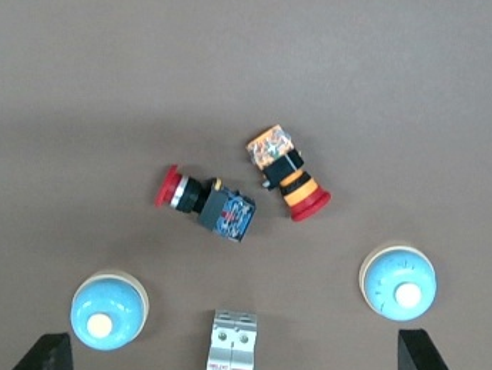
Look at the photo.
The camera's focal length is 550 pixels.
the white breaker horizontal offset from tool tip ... 1.8 centimeters to the left
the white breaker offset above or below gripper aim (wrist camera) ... 14.1 centimeters down
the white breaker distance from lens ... 42.9 centimeters
